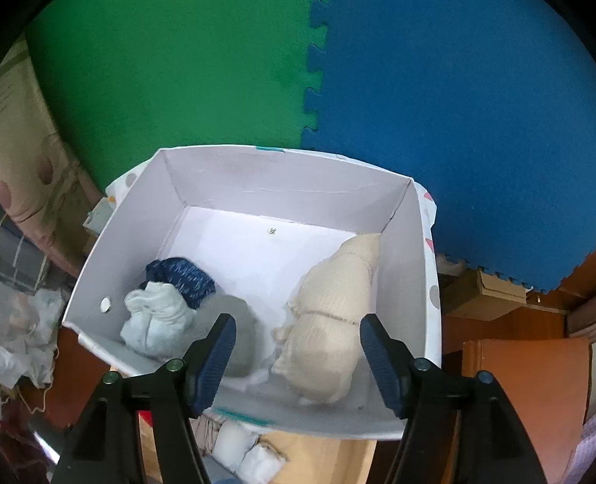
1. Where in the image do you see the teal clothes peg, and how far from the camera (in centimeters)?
I can't find the teal clothes peg in this picture.
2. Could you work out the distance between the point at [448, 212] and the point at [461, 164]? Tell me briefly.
I'd say 12.3 centimeters.
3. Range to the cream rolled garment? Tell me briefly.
The depth is 18.3 centimeters.
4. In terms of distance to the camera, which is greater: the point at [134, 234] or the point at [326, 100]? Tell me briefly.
The farther one is the point at [326, 100].
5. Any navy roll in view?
yes
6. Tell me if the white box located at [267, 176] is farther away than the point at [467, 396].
yes
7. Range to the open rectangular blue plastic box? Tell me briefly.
I can't spot any open rectangular blue plastic box.
